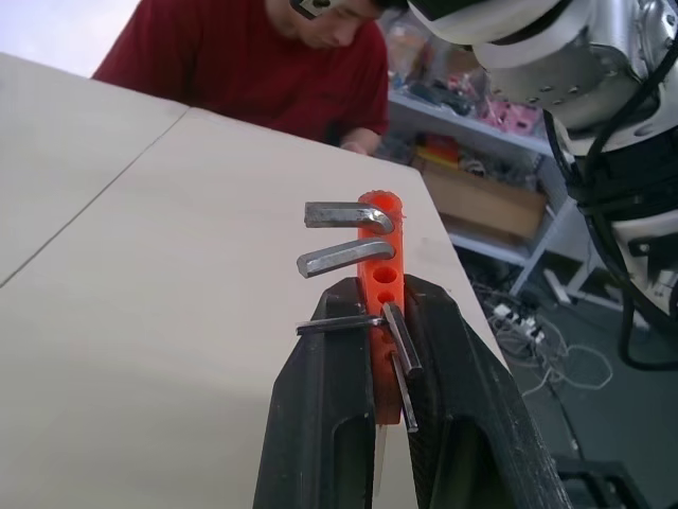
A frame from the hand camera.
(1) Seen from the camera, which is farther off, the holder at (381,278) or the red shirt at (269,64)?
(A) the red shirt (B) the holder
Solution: A
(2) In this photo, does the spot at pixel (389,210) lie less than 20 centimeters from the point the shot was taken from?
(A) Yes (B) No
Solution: A
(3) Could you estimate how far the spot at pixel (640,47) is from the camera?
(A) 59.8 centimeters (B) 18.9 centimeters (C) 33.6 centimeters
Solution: B
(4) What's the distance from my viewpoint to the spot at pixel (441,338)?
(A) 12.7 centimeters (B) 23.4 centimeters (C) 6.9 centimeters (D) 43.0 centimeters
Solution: C
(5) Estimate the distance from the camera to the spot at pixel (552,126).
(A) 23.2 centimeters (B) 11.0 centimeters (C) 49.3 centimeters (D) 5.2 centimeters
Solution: A
